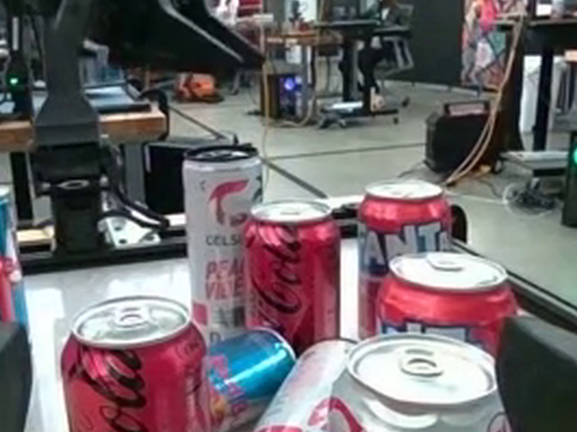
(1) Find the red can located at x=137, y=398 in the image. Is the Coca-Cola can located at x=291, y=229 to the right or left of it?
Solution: right
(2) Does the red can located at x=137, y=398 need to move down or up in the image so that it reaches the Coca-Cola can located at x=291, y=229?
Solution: up
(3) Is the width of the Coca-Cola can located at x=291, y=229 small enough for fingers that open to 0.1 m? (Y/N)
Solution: Y
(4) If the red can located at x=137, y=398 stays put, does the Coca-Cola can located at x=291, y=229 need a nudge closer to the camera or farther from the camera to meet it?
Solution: closer
